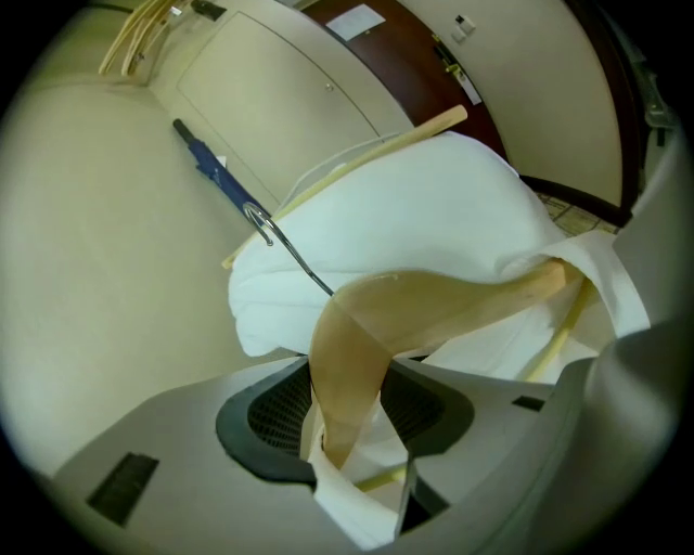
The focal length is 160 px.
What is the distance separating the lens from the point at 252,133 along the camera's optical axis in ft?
1.18

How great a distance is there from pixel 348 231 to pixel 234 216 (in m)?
0.43

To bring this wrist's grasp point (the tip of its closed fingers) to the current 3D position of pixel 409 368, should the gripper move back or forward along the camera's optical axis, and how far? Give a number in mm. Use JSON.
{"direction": "back", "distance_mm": 36}

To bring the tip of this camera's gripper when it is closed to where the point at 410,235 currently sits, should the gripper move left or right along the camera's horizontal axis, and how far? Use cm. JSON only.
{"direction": "right", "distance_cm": 5.0}

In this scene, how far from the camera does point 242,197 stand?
0.38 meters

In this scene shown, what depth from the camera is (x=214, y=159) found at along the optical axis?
1.149 ft

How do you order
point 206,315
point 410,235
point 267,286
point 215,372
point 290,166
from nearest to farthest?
point 410,235 → point 267,286 → point 215,372 → point 206,315 → point 290,166

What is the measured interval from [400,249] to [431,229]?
3.3 cm

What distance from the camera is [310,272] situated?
144 millimetres

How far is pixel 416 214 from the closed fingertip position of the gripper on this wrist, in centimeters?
12.5

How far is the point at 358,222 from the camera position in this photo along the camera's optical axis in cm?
14.8

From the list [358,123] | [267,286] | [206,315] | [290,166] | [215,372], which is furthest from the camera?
[290,166]

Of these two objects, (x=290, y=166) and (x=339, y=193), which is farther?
(x=290, y=166)

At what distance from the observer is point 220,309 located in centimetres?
28.0

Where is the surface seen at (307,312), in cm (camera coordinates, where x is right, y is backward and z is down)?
(-3.4, -15.3, 3.6)

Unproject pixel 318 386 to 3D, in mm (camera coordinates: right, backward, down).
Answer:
(-14, -82, 64)

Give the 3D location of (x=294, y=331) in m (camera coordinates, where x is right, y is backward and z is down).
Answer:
(-0.049, -0.156, 0.057)

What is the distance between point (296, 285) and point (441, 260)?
0.425 ft

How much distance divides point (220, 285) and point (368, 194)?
338mm

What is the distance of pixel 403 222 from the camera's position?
137mm

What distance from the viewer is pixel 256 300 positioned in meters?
0.16

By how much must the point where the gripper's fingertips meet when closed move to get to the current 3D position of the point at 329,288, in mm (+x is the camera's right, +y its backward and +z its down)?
(-20, -29, -41)

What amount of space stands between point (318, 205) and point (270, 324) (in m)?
0.14

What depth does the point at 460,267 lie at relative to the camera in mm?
117

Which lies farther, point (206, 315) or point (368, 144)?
point (368, 144)

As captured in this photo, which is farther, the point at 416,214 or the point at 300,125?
the point at 300,125

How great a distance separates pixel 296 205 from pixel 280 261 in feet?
0.27
